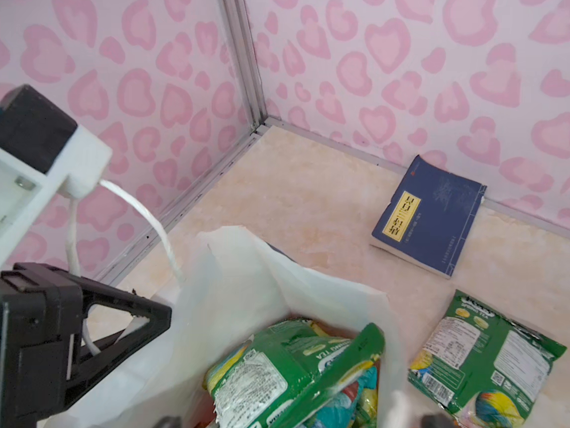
How far from the green packet at (487, 358) is the dark-blue booklet at (427, 218)? Tell me briefly.
Roughly 21.7 cm in a straight line.
How far from the surface at (421, 389) is the surface at (184, 156)? Tell me briefly.
Roughly 57.7 cm in a straight line.
How far from the surface at (188, 226) is the surface at (1, 209)? Tell me briefly.
Roughly 45.4 cm in a straight line.
How far from the surface at (510, 262) is the surface at (58, 74)? Tell me briefly.
Roughly 68.4 cm in a straight line.
